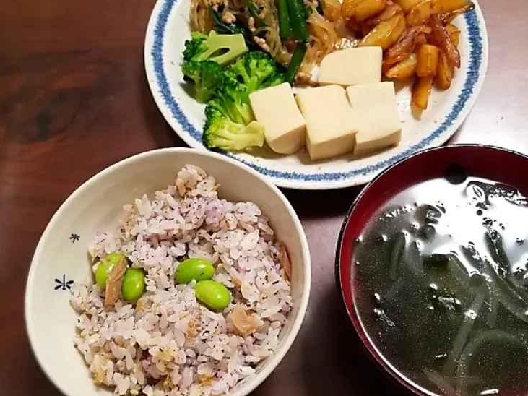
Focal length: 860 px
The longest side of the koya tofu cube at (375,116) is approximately 4 cm.
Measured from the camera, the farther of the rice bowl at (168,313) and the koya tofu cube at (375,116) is the koya tofu cube.
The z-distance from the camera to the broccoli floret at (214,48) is 48 cm.
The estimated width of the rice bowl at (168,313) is 12 cm.
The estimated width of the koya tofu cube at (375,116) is 2 cm.
